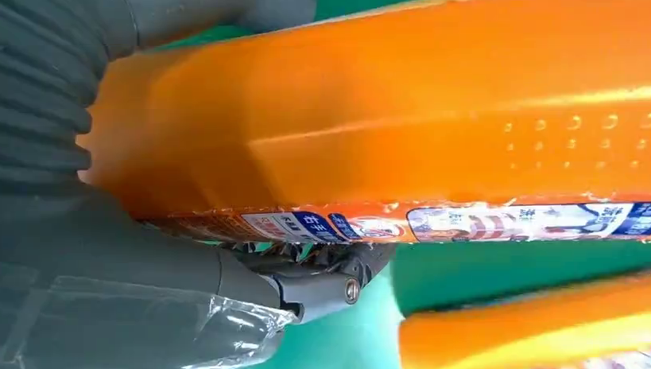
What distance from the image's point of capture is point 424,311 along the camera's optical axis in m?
0.303

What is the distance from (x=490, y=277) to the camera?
0.264 meters

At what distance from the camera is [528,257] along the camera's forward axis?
9.60 inches

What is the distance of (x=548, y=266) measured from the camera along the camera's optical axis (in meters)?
0.249

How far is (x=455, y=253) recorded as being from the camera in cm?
24.7

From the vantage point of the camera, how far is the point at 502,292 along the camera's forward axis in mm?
276

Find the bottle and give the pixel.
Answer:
(385,114)

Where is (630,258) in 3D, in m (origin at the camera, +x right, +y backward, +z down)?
(0.213, -0.236, 0.052)

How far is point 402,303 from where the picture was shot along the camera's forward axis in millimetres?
299

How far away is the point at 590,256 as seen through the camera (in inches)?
9.36

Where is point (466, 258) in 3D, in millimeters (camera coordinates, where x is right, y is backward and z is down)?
(103, -250, 55)
